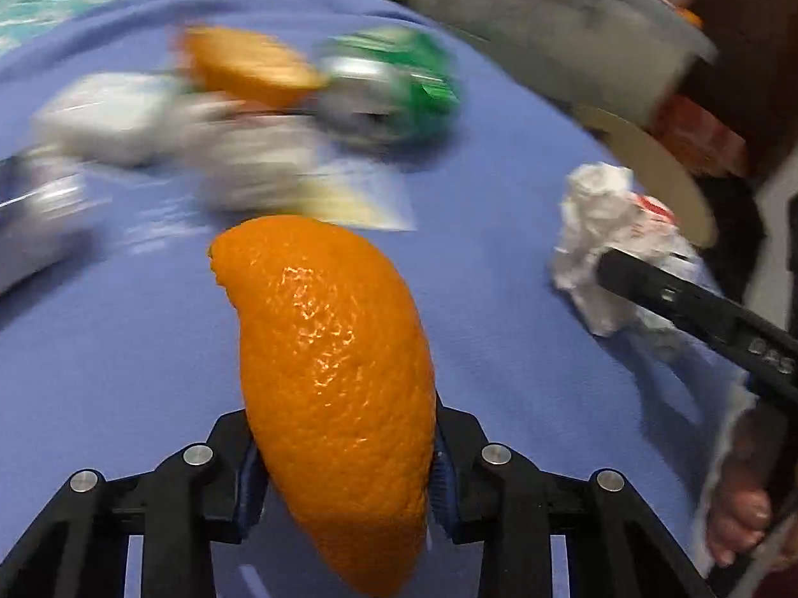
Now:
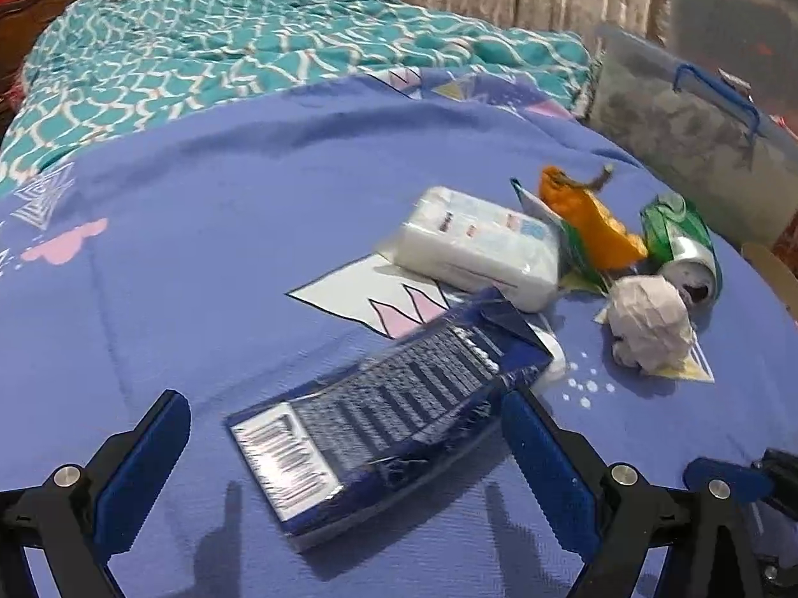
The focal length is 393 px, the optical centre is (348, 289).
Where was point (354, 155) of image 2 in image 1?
[92, 61]
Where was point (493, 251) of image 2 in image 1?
[99, 113]
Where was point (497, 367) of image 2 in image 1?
out of view
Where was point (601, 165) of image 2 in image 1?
[368, 24]
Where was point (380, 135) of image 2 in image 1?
[129, 37]
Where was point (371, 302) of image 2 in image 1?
hidden
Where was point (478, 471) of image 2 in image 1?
[31, 307]
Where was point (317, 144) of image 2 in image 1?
[70, 60]
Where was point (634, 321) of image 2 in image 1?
[185, 144]
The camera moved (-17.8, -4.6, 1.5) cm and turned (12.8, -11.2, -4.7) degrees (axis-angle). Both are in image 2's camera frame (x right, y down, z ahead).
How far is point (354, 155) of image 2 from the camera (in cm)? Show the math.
Match in image 1: (92, 61)
Lens distortion: too large to triangulate
Estimated depth ≈ 34.7 cm
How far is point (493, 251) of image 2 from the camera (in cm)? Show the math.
Match in image 1: (99, 113)
Lens distortion: too large to triangulate
Estimated depth ≈ 20.5 cm
